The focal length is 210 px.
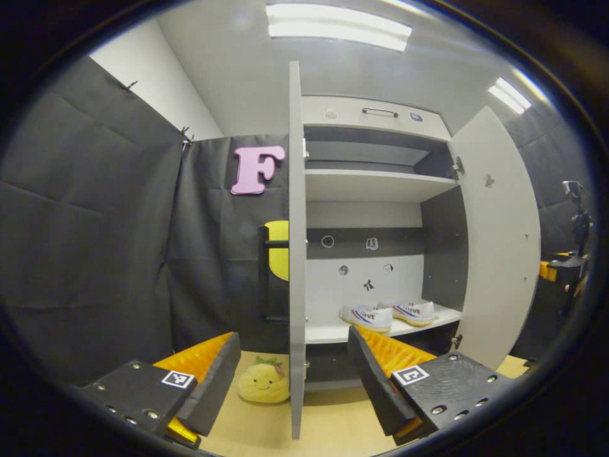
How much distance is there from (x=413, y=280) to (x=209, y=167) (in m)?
1.37

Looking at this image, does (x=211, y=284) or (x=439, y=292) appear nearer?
(x=439, y=292)

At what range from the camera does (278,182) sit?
119.6 cm

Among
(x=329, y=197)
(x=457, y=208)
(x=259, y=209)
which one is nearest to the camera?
(x=457, y=208)

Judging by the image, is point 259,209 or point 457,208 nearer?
point 457,208

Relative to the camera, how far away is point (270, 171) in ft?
3.96

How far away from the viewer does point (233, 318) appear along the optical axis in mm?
952

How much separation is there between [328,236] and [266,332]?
2.277 feet

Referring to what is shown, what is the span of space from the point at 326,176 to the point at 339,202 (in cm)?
26.5

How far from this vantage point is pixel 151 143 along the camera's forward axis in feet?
2.77

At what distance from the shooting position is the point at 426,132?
0.53 meters

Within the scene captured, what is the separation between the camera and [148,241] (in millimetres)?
832

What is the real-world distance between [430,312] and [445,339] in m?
0.35

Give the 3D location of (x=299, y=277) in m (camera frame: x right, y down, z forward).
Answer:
(-0.005, 0.056, 0.197)

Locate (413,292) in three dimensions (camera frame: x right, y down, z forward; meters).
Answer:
(0.490, 0.320, 0.772)

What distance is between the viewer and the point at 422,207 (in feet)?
2.57

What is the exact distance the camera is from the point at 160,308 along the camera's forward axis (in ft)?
2.63
